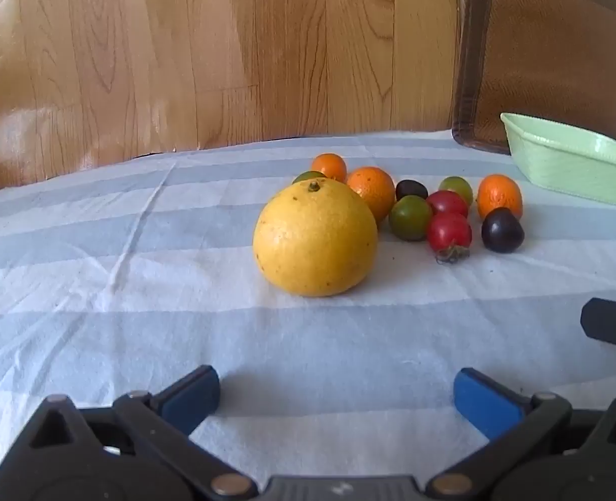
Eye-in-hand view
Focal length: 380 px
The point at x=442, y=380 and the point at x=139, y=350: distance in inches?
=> 5.7 inches
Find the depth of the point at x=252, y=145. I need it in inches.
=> 19.0 inches
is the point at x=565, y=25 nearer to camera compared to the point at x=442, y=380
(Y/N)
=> N
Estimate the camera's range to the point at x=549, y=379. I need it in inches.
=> 5.5 inches
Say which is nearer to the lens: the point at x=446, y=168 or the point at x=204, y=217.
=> the point at x=204, y=217
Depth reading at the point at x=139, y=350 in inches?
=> 6.6 inches
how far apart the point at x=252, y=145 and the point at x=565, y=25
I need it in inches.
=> 20.0 inches
